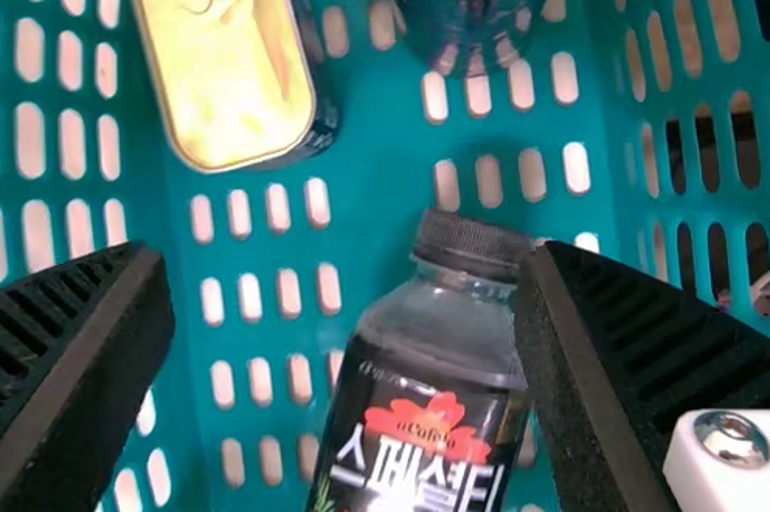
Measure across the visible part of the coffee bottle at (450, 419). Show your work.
Physical size ≈ 6.2 cm
Edges: (337, 389), (521, 438)
Size in the image = √((521 − 337)² + (438 − 389)²) = 190 px
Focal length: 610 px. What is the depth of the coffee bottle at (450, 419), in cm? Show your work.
Depth = focal length × physical size / size in the image = 610 × 6.2 / 190 = 19.9 cm
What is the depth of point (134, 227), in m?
0.25
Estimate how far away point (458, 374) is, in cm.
18.8
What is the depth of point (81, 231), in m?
0.22
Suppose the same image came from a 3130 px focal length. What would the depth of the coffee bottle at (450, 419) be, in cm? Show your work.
Depth = focal length × physical size / size in the image = 3130 × 6.2 / 190 = 102.1 cm
